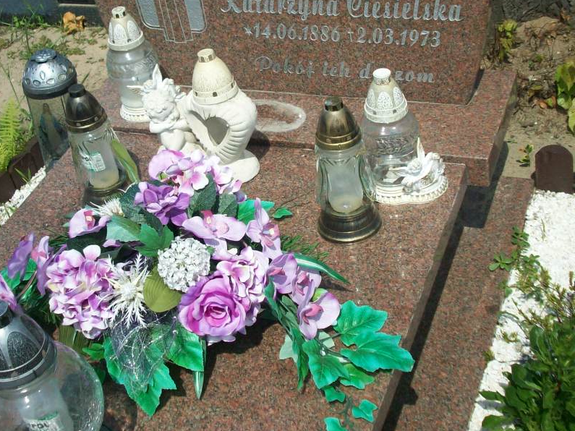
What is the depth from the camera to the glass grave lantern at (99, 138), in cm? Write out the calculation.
Edge pixels: (79, 84), (108, 200)
True size across the line of sight ≈ 25.3 cm
Size in pixels = √((108 − 79)² + (200 − 84)²) = 120 px
Focal length ≈ 990 px
Depth = focal length × true size ÷ size in pixels = 990 × 25.3 ÷ 120 = 208.7 cm
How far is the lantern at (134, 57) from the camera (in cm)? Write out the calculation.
Edge pixels: (131, 15), (124, 120)
True size across the line of sight ≈ 22.7 cm
Size in pixels = √((131 − 124)² + (120 − 15)²) = 105 px
Depth = focal length × true size ÷ size in pixels = 990 × 22.7 ÷ 105 = 214.0 cm
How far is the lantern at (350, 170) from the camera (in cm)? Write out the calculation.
Edge pixels: (340, 98), (345, 243)
True size across the line of sight ≈ 27.3 cm
Size in pixels = √((345 − 340)² + (243 − 98)²) = 145 px
Depth = focal length × true size ÷ size in pixels = 990 × 27.3 ÷ 145 = 186.4 cm
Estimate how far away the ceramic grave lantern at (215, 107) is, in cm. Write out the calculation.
Edge pixels: (203, 49), (246, 182)
True size across the line of sight ≈ 27.5 cm
Size in pixels = √((246 − 203)² + (182 − 49)²) = 140 px
Depth = focal length × true size ÷ size in pixels = 990 × 27.5 ÷ 140 = 194.5 cm
